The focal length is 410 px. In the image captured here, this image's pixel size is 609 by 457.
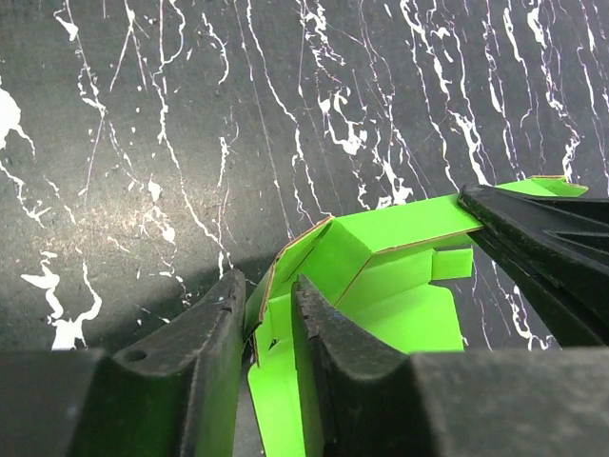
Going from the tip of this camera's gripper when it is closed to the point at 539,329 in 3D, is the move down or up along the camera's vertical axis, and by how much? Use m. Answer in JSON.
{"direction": "down", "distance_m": 0.068}

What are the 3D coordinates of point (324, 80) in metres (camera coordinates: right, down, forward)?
(0.012, -0.095, 0.265)

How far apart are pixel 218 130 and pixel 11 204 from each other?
0.103 m

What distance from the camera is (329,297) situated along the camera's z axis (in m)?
0.154

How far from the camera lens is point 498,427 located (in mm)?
31

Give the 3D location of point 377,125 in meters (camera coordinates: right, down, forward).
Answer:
(0.049, -0.071, 0.287)

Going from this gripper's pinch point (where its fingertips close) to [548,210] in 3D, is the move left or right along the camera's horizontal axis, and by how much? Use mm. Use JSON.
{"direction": "right", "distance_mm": 111}

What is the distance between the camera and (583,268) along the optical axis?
0.137 meters

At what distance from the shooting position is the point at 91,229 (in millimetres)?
176

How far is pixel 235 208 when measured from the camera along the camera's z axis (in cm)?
21.7

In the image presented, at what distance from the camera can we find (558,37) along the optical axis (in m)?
0.464

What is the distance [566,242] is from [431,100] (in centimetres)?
19.9

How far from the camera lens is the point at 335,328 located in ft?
0.303

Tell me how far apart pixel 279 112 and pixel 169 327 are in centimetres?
17.7

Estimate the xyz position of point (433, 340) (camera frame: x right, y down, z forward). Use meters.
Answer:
(0.085, 0.074, 0.279)

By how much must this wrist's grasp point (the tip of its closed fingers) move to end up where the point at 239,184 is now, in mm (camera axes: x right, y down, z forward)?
(-22, -43, 72)

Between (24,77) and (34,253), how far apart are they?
0.077 metres

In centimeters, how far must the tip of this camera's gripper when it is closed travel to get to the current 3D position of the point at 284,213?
9.0

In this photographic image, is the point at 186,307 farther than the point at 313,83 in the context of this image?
No

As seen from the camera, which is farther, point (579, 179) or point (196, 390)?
point (579, 179)

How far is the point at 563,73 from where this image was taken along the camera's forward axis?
46.1cm

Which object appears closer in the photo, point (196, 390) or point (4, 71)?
point (196, 390)

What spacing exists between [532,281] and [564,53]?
1.401ft

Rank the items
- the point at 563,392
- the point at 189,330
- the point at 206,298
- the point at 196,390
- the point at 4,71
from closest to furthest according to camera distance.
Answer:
the point at 563,392 → the point at 196,390 → the point at 189,330 → the point at 206,298 → the point at 4,71

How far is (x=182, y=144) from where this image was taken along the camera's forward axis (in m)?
0.205

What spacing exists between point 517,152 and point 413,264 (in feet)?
0.684

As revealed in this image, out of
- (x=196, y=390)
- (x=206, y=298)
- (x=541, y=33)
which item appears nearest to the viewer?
(x=196, y=390)
